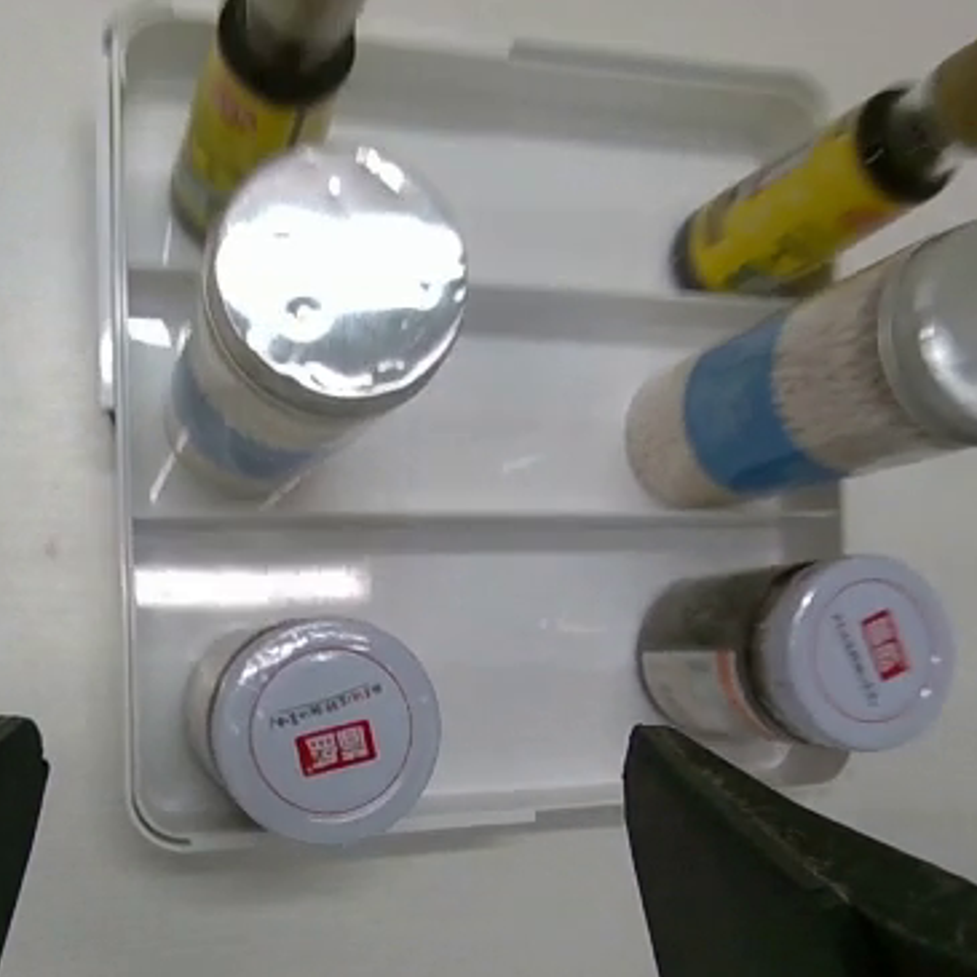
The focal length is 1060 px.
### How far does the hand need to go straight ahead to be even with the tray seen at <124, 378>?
18.7 cm

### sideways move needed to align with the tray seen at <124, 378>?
left by 7.1 cm

